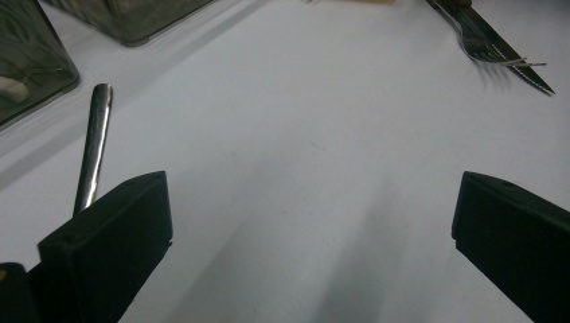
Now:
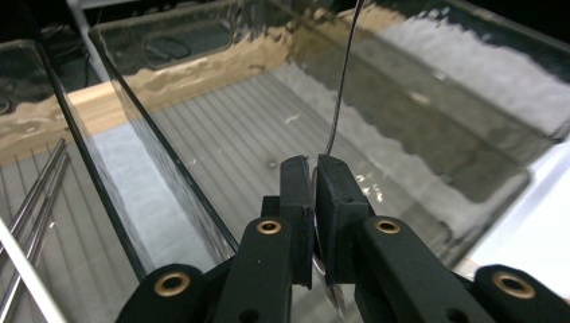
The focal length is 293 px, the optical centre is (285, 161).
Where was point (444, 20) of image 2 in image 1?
out of view
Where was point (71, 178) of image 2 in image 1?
out of view
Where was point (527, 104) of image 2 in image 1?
out of view
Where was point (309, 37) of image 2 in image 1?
out of view
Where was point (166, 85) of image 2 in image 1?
out of view
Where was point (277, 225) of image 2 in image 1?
on the gripper
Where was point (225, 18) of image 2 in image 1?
out of view
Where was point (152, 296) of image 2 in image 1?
on the gripper
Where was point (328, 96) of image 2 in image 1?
out of view
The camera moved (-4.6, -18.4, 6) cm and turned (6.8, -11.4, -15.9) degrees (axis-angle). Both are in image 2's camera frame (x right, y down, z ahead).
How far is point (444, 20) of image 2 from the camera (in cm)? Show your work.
In image 1: out of view, so can't triangulate
Estimated depth ≈ 33.0 cm
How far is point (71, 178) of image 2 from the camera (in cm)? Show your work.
In image 1: out of view, so can't triangulate
Estimated depth ≈ 21.0 cm
